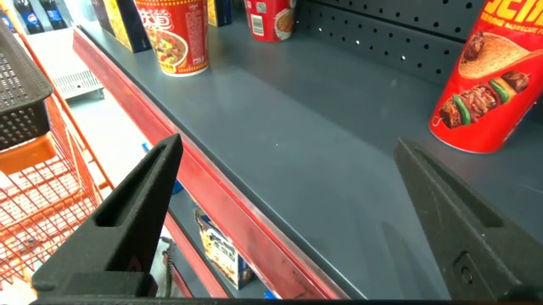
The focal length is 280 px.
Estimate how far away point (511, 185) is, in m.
0.250
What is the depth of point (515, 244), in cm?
7.4
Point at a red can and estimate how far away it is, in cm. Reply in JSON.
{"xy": [487, 85], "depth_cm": 23.3}
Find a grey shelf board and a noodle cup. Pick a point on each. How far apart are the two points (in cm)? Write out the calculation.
Grey shelf board: pixel (280, 152), depth ≈ 27.4 cm
Noodle cup: pixel (174, 34), depth ≈ 33.8 cm
Offset across the image ≈ 18.9 cm
Depth offset = 33.8 - 27.4 = 6.4 cm
Straight-line distance = sqrt(offset across the image^2 + depth offset^2) = sqrt(18.9^2 + 6.4^2) = 20.0 cm
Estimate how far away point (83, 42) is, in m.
0.498
